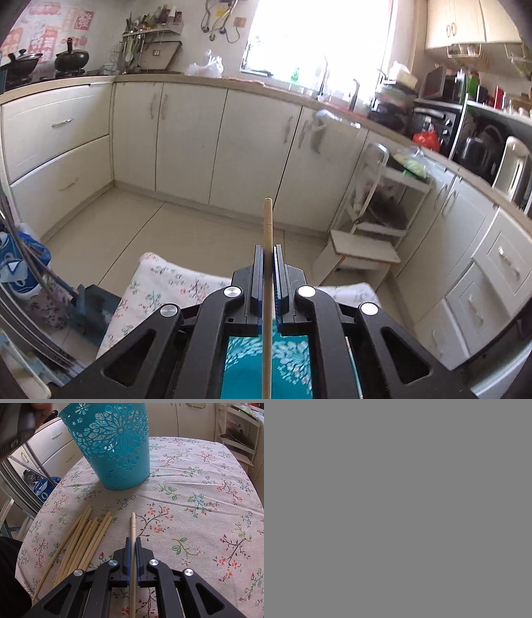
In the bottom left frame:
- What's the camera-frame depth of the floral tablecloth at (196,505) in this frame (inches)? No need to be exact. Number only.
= 6
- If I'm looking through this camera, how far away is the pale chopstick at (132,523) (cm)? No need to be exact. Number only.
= 14
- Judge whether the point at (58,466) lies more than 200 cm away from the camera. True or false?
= False.
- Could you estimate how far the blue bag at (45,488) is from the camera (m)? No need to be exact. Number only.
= 0.55
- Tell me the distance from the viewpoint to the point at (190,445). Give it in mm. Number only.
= 247
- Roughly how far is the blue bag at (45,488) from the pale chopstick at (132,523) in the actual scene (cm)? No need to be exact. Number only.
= 70
